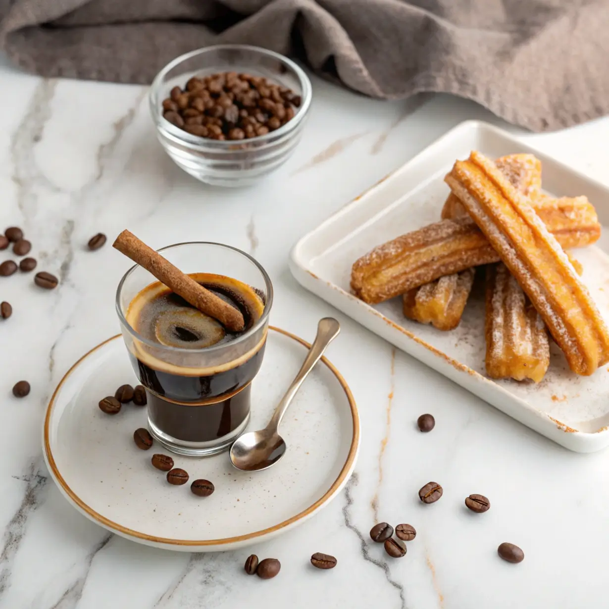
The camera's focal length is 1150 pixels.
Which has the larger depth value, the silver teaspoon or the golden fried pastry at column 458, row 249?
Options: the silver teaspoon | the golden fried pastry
the golden fried pastry
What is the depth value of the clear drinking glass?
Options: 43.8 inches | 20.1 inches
20.1 inches
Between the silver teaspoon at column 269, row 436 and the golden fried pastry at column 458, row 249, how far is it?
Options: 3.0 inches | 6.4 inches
6.4 inches
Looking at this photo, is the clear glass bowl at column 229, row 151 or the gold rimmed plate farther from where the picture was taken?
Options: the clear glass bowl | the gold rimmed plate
the clear glass bowl
